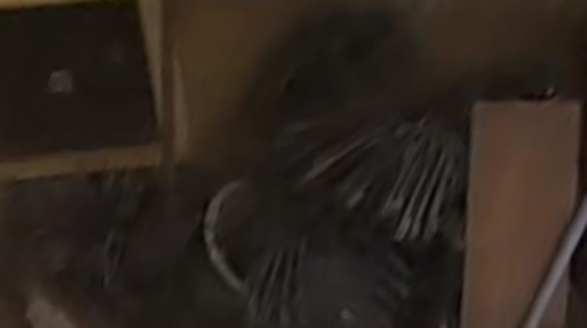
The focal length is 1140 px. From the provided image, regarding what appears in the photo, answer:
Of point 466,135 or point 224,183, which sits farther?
point 224,183

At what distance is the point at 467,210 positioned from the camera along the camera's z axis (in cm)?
168.8

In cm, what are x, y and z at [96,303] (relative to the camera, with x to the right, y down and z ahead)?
(-31.3, 22.2, 179.1)

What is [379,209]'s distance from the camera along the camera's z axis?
1679 millimetres

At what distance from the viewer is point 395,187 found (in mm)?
1673

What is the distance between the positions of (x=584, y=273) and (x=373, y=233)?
0.327 meters

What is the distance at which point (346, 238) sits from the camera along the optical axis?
1688 millimetres

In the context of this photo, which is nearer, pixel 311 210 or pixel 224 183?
pixel 311 210

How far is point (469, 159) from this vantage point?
1.696 meters

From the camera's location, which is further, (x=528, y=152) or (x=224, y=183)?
(x=224, y=183)

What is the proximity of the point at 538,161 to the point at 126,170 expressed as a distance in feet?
2.254

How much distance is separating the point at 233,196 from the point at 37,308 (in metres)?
0.372

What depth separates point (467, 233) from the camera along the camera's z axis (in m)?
1.674

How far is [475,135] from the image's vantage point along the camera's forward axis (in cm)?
165.4

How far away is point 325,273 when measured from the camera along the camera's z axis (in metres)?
1.690

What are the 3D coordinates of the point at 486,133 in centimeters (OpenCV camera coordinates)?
(27.5, -4.3, 165.2)

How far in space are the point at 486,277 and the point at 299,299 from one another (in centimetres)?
27.5

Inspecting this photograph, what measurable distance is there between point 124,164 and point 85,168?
0.220 feet

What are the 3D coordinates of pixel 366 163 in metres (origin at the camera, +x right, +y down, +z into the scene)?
(0.106, -0.001, 1.672)

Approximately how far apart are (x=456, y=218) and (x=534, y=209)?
0.371 feet

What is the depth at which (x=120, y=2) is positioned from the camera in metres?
1.717
